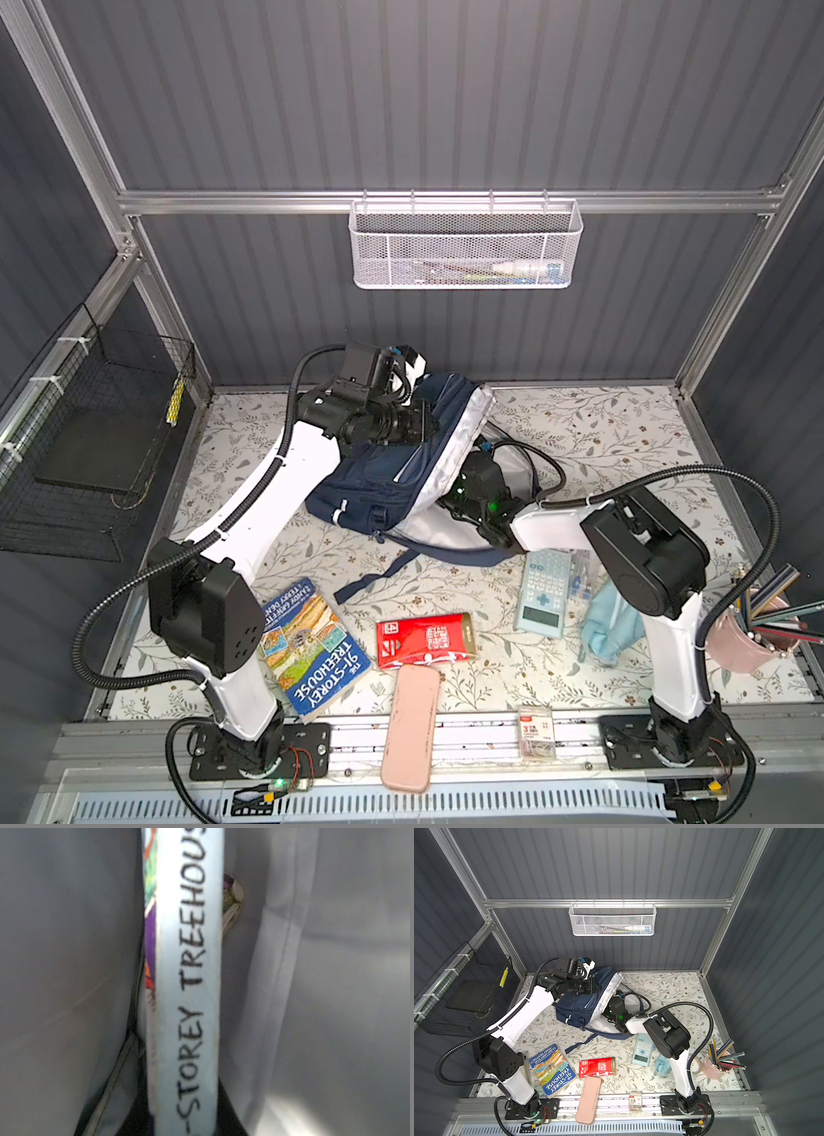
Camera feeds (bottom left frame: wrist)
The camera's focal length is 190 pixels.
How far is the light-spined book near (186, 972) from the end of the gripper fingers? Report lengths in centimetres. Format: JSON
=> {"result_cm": 6.3}
